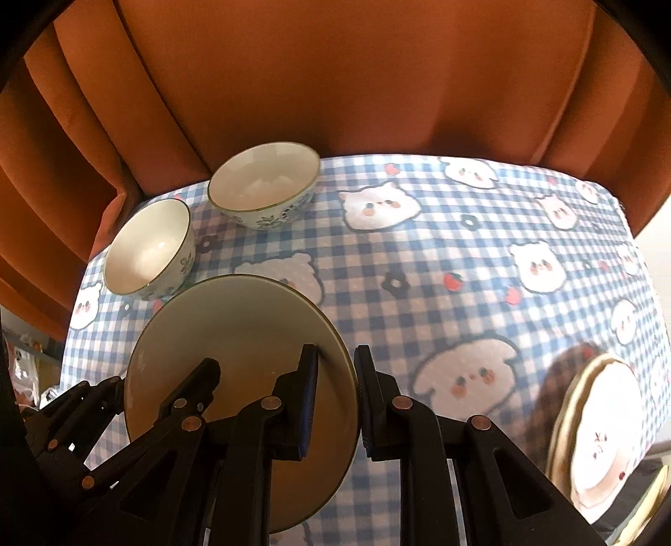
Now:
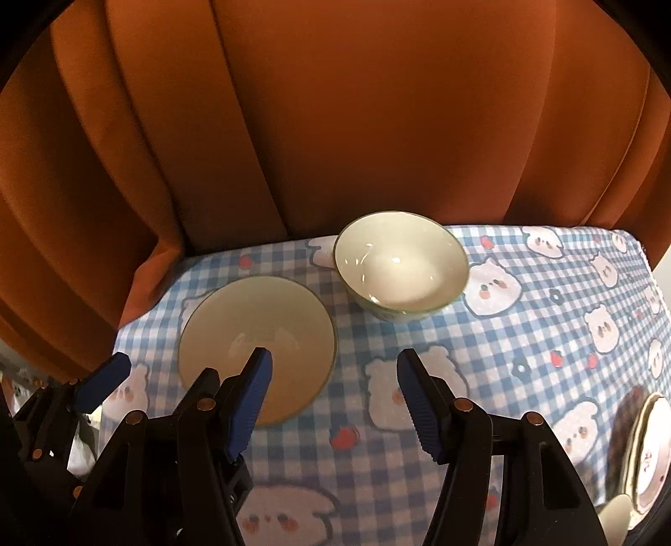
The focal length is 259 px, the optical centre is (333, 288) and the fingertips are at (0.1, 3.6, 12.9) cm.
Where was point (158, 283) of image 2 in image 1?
[114, 221]
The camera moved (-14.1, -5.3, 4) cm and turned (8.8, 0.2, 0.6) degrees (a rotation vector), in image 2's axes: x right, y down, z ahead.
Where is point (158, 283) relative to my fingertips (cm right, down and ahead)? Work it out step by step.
Same point in image 1: (114, 221)
Lens distortion: too large to triangulate
Depth by eye ≈ 27.2 cm
Right of the camera ≈ -22.1 cm
Down from the camera ≈ -0.5 cm
From the fingertips = (right, down, depth) - fingertips = (-22.1, -0.5, 27.2) - (0.1, 3.6, 12.9) = (-22.2, -4.1, 14.3) cm
If I closed now, would that point be between the fingertips? no
